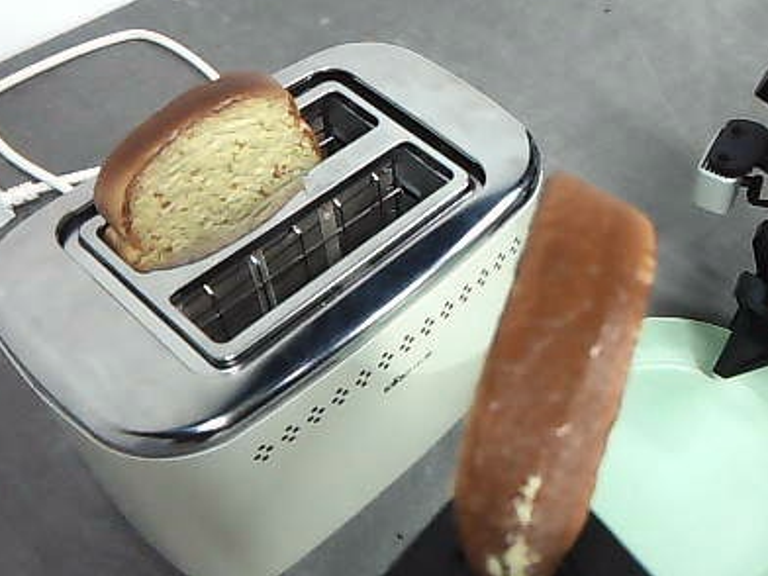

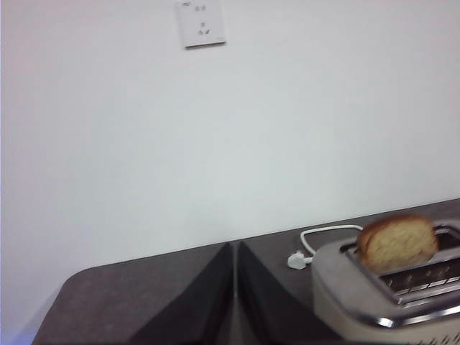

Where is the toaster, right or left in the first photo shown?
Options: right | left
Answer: left
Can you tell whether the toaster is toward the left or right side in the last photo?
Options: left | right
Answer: right
